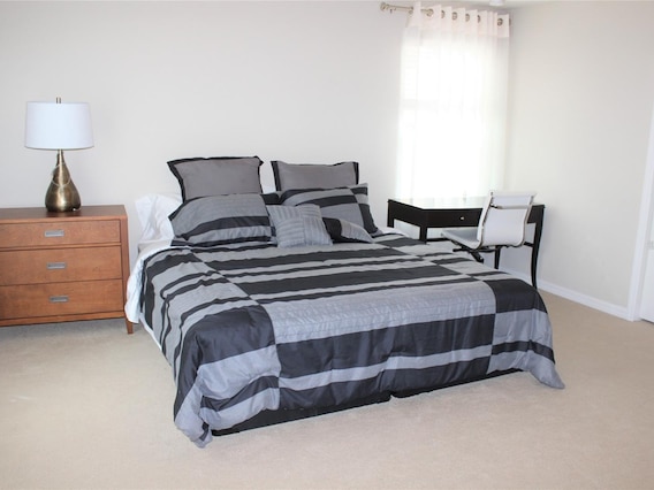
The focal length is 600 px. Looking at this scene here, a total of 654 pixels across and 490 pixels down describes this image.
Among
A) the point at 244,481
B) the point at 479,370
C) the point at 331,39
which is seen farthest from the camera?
the point at 331,39

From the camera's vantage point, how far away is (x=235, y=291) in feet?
9.18

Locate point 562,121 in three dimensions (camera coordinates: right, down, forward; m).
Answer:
(1.82, -0.96, 4.68)

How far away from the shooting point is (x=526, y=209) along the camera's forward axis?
439cm

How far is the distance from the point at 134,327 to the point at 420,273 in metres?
1.91

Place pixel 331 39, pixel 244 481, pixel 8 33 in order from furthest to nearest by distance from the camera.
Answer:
pixel 331 39 → pixel 8 33 → pixel 244 481

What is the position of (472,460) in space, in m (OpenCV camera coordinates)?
(0.59, 0.88, 2.45)

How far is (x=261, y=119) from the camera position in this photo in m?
4.45

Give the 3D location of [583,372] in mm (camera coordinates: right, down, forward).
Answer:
(1408, 700, 3325)

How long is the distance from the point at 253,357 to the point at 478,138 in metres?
3.36

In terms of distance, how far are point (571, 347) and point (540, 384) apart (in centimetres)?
65

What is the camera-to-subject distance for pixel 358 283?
2.98 metres

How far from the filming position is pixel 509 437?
264 centimetres

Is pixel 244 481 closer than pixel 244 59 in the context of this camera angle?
Yes

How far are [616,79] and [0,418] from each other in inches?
168

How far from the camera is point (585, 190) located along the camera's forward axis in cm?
452

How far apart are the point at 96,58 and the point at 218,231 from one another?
1458mm

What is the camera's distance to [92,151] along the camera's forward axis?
4.05 metres

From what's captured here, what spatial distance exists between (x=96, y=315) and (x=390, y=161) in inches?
100

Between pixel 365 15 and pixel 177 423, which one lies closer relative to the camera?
pixel 177 423

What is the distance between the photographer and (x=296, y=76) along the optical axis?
4491 mm

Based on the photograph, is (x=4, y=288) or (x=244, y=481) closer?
(x=244, y=481)

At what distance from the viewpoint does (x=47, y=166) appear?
397 cm
